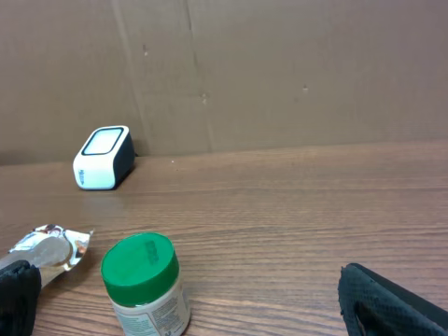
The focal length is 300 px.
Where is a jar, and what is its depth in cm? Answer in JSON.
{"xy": [140, 264], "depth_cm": 25.7}
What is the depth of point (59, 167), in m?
0.74
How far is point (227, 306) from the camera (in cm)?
30.2
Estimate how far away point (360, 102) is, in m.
0.54
